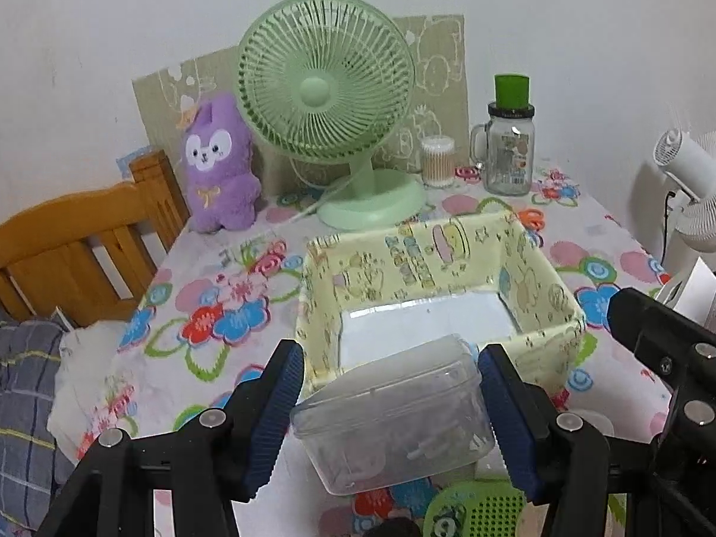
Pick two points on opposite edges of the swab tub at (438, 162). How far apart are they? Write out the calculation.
Actual size ≈ 8.8 cm
Edge pixels: (437, 135), (437, 187)
Apparent size = 187 - 135 = 52 px
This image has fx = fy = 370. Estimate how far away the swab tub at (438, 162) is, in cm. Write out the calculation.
Distance from the camera = focal length × actual size / apparent size = 370 × 8.8 / 52 = 62.6 cm
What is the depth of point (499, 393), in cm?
9.3
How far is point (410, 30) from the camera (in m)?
0.530
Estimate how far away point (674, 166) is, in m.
0.550
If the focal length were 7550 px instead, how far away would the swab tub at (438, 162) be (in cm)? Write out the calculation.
Distance from the camera = focal length × actual size / apparent size = 7550 × 8.8 / 52 = 1277.7 cm
